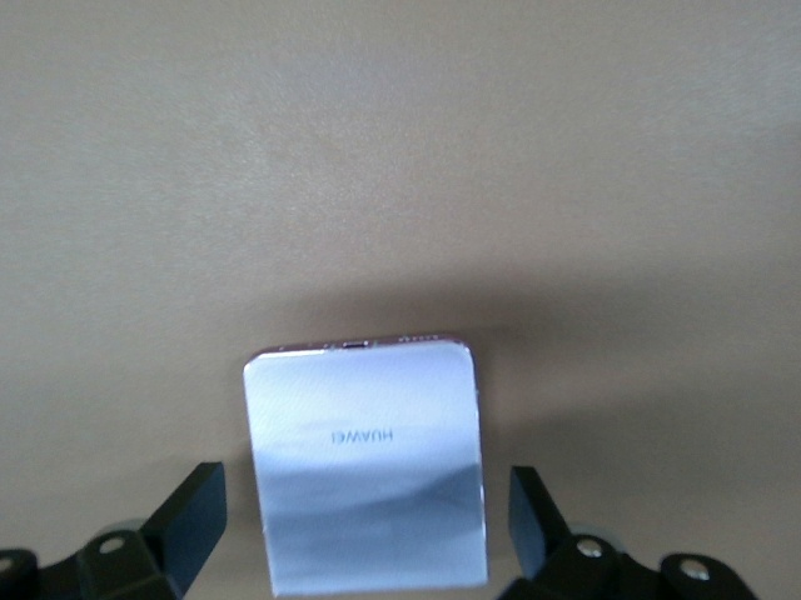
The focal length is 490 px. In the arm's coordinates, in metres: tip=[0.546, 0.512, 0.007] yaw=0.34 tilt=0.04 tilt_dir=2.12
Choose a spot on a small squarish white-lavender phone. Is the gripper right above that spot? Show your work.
Small squarish white-lavender phone: at (366, 469)
Spot straight below the gripper: (371, 477)
Offset right in the image ≈ -0.001 m
Offset up in the image ≈ 0.006 m
Image right, in the arm's axes = (cos(yaw), sin(yaw)) = (cos(0.34), sin(0.34)) = (0.943, 0.333)
Image up, in the arm's axes = (-sin(yaw), cos(yaw)) = (-0.333, 0.943)
Move = offset right × image right + offset up × image up = -0.001 × (0.943, 0.333) + 0.006 × (-0.333, 0.943) = (-0.003, 0.005) m
New position = tip + move = (0.546, 0.512) + (-0.003, 0.005) = (0.543, 0.517) m
Length of the move = √((-0.003)² + 0.005²) = 0.006 m
Lined up (within 0.02 m)? 0.006 < 0.02, so yes
